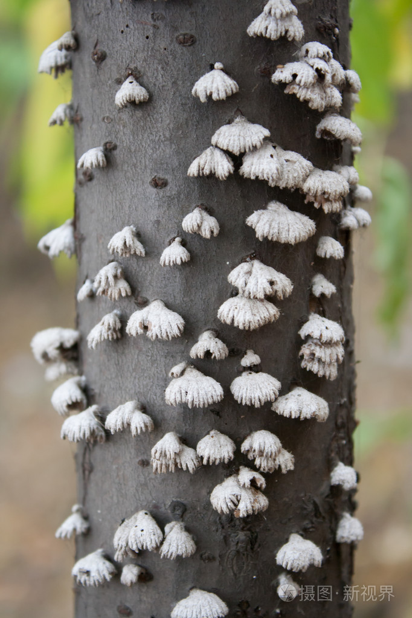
Could you estimate how far the fuzzy white mushroom cap seen at <281, 224> is from the camera? (Unit: millimetres) Return JSON.
Answer:
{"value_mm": 286}
200 mm — is the spot at <254, 121> closer than that to the camera? Return JSON.
Answer:
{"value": false}
What's the range from the camera to the spot at <89, 504>? (Unit: millimetres) Return JSON.
Answer:
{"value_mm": 329}
